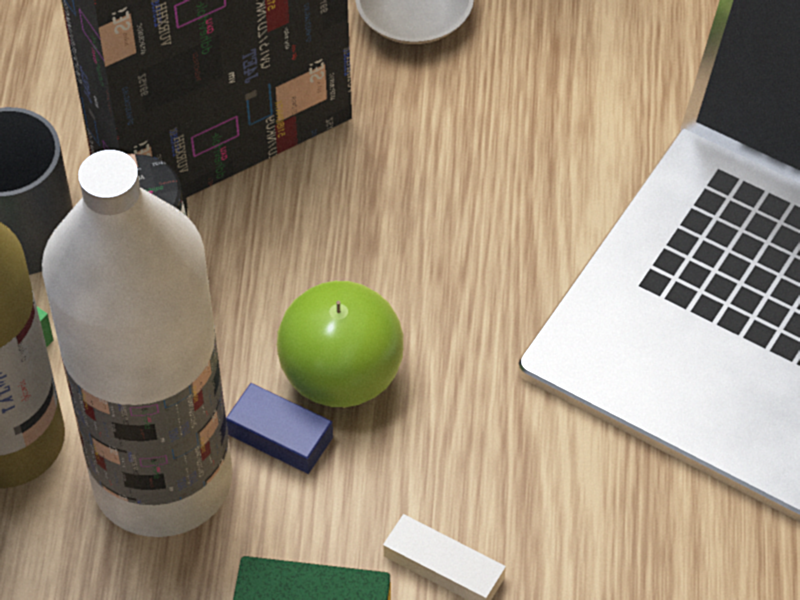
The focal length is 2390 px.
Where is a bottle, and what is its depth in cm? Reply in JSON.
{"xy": [139, 352], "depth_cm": 129.0}
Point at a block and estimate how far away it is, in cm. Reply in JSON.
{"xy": [443, 560], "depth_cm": 143.5}
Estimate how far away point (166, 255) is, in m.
1.263
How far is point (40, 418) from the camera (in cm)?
144.4
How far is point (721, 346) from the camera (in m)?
1.522
